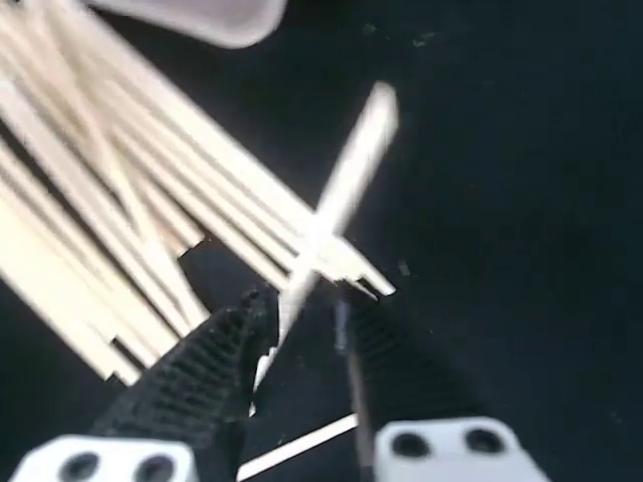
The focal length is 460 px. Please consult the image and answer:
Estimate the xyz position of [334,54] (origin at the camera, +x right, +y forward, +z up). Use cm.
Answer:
(0.8, 19.8, 7.8)

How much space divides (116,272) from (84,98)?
0.07 m

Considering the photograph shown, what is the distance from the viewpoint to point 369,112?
0.663 ft

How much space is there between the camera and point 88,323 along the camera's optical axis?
0.674 ft

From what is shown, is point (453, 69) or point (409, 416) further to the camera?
point (453, 69)

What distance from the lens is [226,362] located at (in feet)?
0.33

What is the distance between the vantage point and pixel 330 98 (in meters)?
0.20

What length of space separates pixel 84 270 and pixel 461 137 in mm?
178

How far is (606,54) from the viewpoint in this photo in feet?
0.67

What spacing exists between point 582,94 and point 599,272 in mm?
83

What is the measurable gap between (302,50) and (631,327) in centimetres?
20.4

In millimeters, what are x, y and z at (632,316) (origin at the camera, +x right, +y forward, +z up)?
(154, 222, -40)

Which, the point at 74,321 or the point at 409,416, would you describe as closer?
the point at 409,416

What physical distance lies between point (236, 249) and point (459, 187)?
0.347ft

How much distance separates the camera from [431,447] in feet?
0.25

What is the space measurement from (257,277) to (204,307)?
28 mm

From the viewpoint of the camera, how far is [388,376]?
0.310 ft

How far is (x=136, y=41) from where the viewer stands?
7.58 inches

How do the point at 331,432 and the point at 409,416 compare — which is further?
the point at 331,432

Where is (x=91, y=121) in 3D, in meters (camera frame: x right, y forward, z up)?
(-0.094, 0.192, 0.048)

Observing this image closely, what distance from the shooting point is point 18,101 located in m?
0.19
